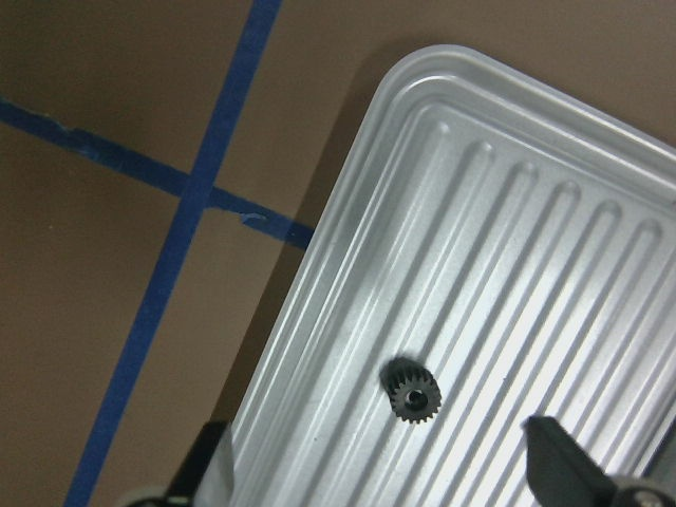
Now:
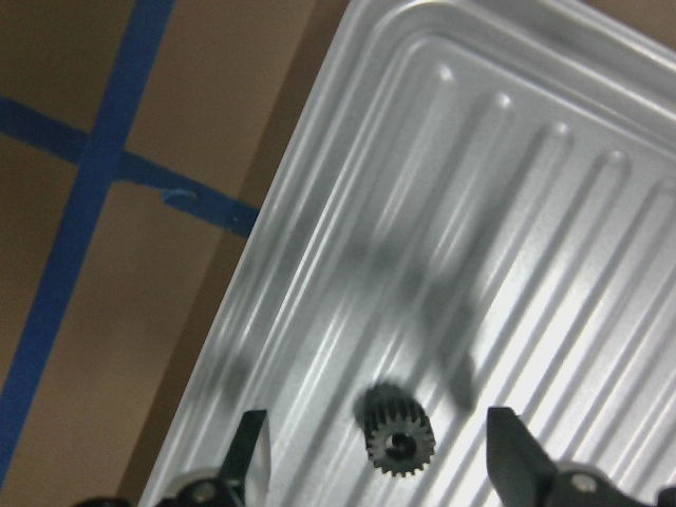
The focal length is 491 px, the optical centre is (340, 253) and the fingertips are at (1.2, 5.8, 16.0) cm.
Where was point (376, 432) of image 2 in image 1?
[397, 389]
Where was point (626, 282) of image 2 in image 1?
[581, 277]
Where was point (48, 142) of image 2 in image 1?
[159, 181]
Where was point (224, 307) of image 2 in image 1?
[286, 303]
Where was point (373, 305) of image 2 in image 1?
[394, 297]
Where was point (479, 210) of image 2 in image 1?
[470, 226]
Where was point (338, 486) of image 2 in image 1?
[368, 434]
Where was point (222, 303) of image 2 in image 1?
[283, 297]
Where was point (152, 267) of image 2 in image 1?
[232, 271]
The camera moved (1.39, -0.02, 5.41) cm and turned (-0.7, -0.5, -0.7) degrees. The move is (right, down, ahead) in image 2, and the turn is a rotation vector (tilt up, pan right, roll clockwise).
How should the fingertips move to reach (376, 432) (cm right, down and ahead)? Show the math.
Same point in image 1: (397, 389)
Lens distortion: small
Corrected for the turn = (397, 389) rotated by (0.7, 0.5, 0.7) degrees = (400, 383)
Parallax in y = 383 - 432 = -49 px
Pixels from centre = 383 - 253 = 130 px
Depth = (focal length · move down - pixels from centre · move ahead) / parallax = (491 · (-0.02) - 130 · 5.41) / (-49) = (-9.82 - 703.3) / (-49) = -713.12 / (-49) = 14.6 cm
Right of the camera = (x - centre x) · depth / focal length = (376 - 340) · 14.6 / 491 = 1.1 cm
Down from the camera = (y - centre y) · depth / focal length = (432 - 253) · 14.6 / 491 = 5.3 cm
From the fingertips = (right, down, depth) - fingertips = (1.1, 5.3, 14.6) - (1.2, 5.8, 16.0) = (-0.1, -0.5, -1.4) cm
Is that point where the fingertips would close? yes
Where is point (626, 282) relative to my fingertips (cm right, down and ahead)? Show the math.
Same point in image 1: (581, 277)
Lens distortion: small
Corrected for the turn = (581, 277) rotated by (0.7, 0.5, 0.7) degrees = (586, 274)
Parallax in x = 586 - 626 = -40 px
Pixels from centre = 586 - 340 = 246 px
Depth = (focal length · move right - pixels from centre · move ahead) / parallax = (491 · 1.39 - 246 · 5.41) / (-40) = (682.49 - 1330.86) / (-40) = -648.37 / (-40) = 16.2 cm
Right of the camera = (x - centre x) · depth / focal length = (626 - 340) · 16.2 / 491 = 9.4 cm
Down from the camera = (y - centre y) · depth / focal length = (282 - 253) · 16.2 / 491 = 1.0 cm
From the fingertips = (right, down, depth) - fingertips = (9.4, 1.0, 16.2) - (1.2, 5.8, 16.0) = (8.2, -4.8, 0.2) cm
Is that point where the fingertips would close? no
